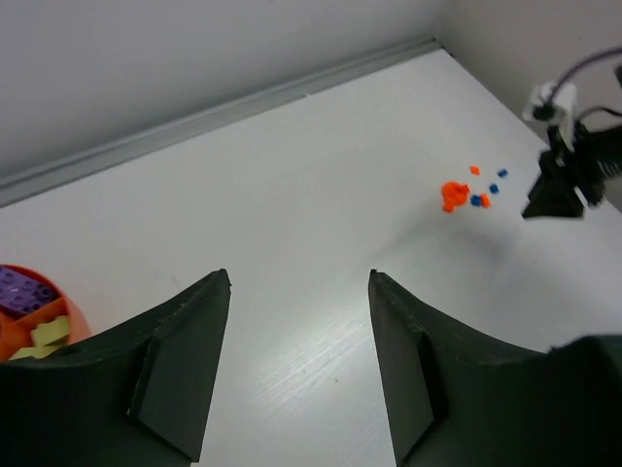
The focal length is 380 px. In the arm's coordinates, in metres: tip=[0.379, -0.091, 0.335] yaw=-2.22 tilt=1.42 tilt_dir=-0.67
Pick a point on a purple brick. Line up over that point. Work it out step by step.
Purple brick: at (24, 294)
Going straight down, the gripper lands at: (257, 402)
Gap right in the image ≈ -0.224 m
Gap up in the image ≈ 0.074 m
Image right, in the arm's axes = (cos(yaw), sin(yaw)) = (cos(-2.22), sin(-2.22)) = (-0.605, -0.797)
Image up, in the arm's axes = (-sin(yaw), cos(yaw)) = (0.797, -0.605)
Move = gap right · image right + gap up · image up = -0.224 · (-0.605, -0.797) + 0.074 · (0.797, -0.605) = (0.194, 0.134) m
New position = tip + move = (0.379, -0.091) + (0.194, 0.134) = (0.573, 0.043) m
Distance to move = √(0.194² + 0.134²) = 0.236 m
Already lined up (within 0.02 m)? 0.236 ≥ 0.02, so no
